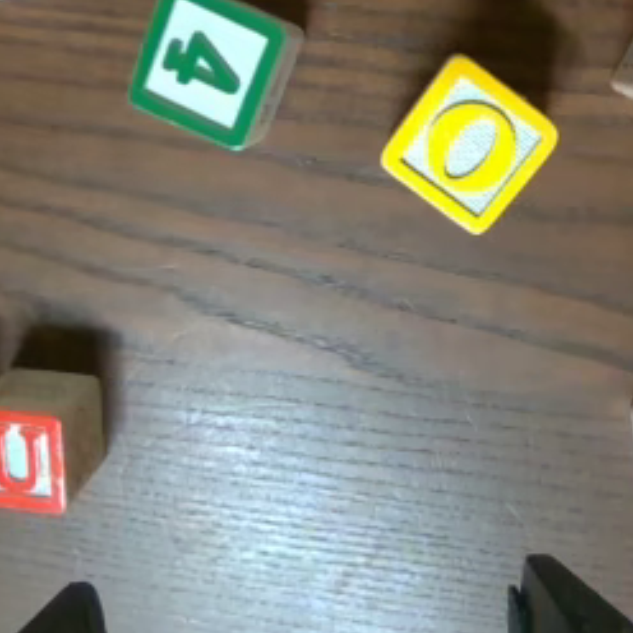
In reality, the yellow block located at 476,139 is 0.030 meters wide.
